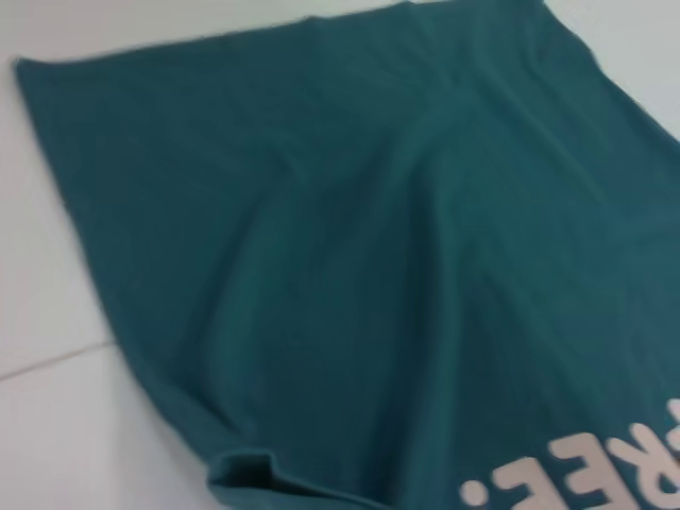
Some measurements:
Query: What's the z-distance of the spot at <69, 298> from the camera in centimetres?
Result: About 40.5 centimetres
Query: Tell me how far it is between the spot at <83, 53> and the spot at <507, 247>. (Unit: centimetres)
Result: About 38.7 centimetres
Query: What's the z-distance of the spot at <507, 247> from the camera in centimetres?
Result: About 47.8 centimetres
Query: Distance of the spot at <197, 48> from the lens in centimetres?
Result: About 57.9 centimetres
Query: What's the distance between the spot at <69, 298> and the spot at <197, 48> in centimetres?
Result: About 27.7 centimetres
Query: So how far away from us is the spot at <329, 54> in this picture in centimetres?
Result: About 59.9 centimetres
